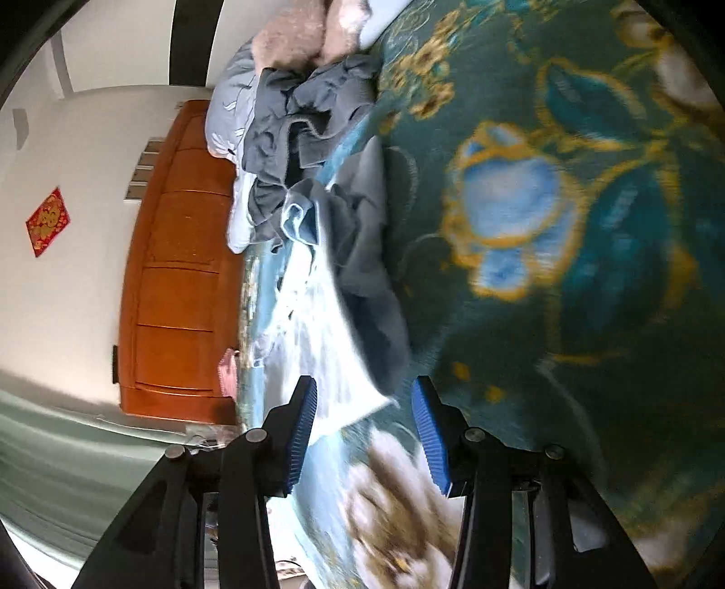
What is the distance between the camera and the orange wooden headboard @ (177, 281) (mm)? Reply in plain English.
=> It's about 994 millimeters away.
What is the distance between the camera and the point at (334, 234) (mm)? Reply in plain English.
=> It's about 155 millimeters away.
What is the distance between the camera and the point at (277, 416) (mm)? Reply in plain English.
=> It's about 87 millimeters away.
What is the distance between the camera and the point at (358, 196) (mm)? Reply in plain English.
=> It's about 164 millimeters away.
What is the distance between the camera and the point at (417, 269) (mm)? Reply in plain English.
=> It's about 138 millimeters away.
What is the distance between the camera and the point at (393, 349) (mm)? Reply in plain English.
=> It's about 135 millimeters away.
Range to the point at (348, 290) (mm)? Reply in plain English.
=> 144 millimeters, roughly.
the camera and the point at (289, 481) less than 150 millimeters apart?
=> Yes.
